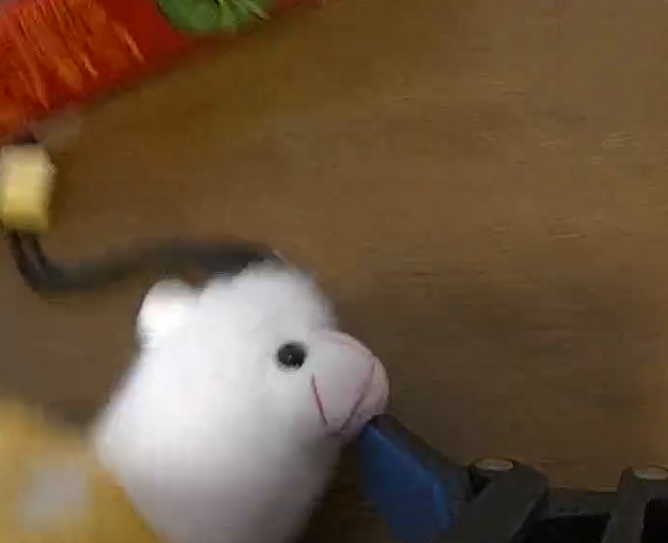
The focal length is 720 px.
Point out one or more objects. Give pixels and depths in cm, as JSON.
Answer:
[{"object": "plush", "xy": [230, 430], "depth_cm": 12.7}]

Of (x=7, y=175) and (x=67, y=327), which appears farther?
(x=7, y=175)

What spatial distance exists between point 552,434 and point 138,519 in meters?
0.104

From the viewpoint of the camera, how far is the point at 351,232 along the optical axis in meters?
0.231

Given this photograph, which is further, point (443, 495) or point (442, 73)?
point (442, 73)

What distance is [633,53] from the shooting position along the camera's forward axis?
9.24 inches

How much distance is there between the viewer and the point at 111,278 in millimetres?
254

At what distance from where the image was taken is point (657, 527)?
0.284 ft

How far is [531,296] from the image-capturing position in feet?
0.649

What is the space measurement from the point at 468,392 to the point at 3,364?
170 mm

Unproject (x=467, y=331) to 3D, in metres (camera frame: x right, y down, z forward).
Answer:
(0.038, 0.017, 0.198)

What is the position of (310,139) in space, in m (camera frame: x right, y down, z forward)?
(-0.008, -0.048, 0.262)

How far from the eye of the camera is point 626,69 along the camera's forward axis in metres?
0.231

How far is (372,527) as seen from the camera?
17.5 centimetres

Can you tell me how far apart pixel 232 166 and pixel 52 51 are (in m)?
0.109

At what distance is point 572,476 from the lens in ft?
0.546
